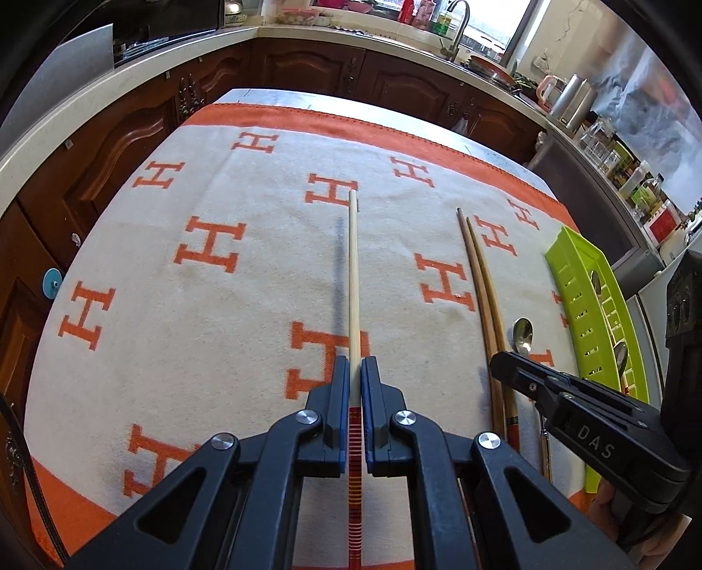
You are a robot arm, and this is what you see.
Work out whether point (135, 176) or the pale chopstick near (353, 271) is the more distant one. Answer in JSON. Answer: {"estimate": "point (135, 176)"}
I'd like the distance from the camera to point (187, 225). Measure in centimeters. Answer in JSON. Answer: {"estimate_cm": 17.1}
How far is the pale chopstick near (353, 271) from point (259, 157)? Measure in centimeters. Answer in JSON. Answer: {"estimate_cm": 16.9}
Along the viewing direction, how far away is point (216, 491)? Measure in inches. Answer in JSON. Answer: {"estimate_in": 1.8}
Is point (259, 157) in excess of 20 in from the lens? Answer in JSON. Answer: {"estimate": false}
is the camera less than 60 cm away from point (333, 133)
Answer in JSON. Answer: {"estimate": true}
